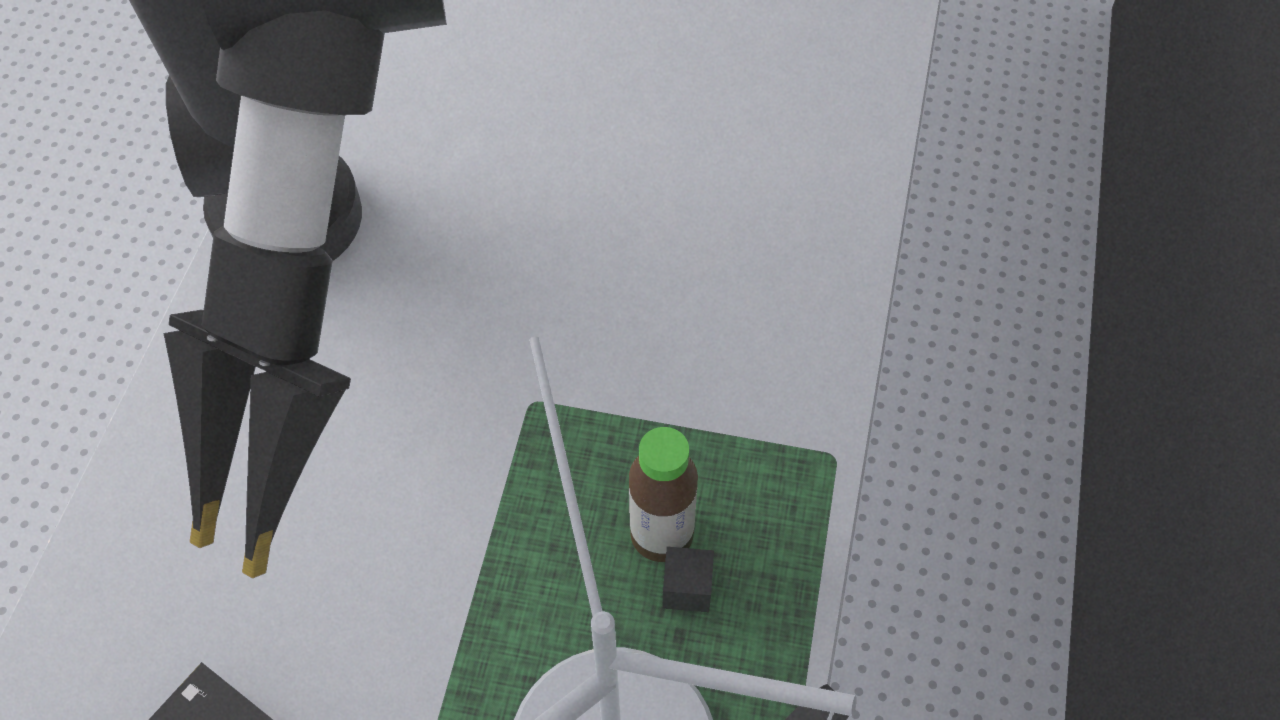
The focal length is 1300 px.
As seen in the photo, which lies farther from the camera: the surface at x=1177, y=29 or the bottle at x=662, y=494?
In terms of distance to the camera, between the surface at x=1177, y=29 and the bottle at x=662, y=494 the larger belongs to the surface at x=1177, y=29.
please estimate depth for the surface at x=1165, y=578
(Unit: centimeters)
Along the camera's viewing axis, the surface at x=1165, y=578 is 116.4 cm out.
how much deeper in the frame is the surface at x=393, y=37 than the block at x=688, y=579
(Unit: centimeters)
The depth gap between the block at x=688, y=579 and the farther surface at x=393, y=37 is 29.4 cm.
How far away does the surface at x=1098, y=662 sit from the point where this was shot in centimeters?
The distance from the camera to the surface at x=1098, y=662 comes out to 132.9 cm.
Report the depth difference of the surface at x=71, y=107 with respect to the surface at x=222, y=166. (Unit: centimeters)
The depth of the surface at x=71, y=107 exceeds that of the surface at x=222, y=166 by 99.6 cm.
Could you estimate how far the surface at x=152, y=235 is from the camera in centimeters?
As far as I can tell, the surface at x=152, y=235 is 176.8 cm from the camera.
Estimate the real-world distance between the block at x=688, y=579 and the bottle at x=662, y=494. (Unit: centimeters)
The Euclidean distance from the block at x=688, y=579 to the bottle at x=662, y=494 measures 7.4 cm.
